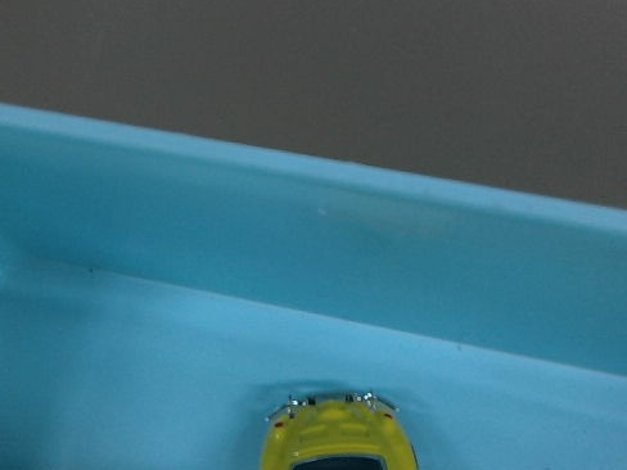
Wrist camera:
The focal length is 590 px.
Camera distance of pixel (454, 420) in centimeters? Tell me briefly. Answer: The estimated depth of pixel (454, 420) from the camera is 20.3 cm.
Say which is more distant from the camera: pixel (67, 447) or pixel (424, 111). Tell me briefly. Answer: Ranking pixel (67, 447) and pixel (424, 111) by depth, the farther comes out as pixel (424, 111).
How far is pixel (487, 437) from where the picture was taken in centimeters? Tell me briefly. Answer: Relative to the camera, pixel (487, 437) sits at a depth of 20.0 cm.
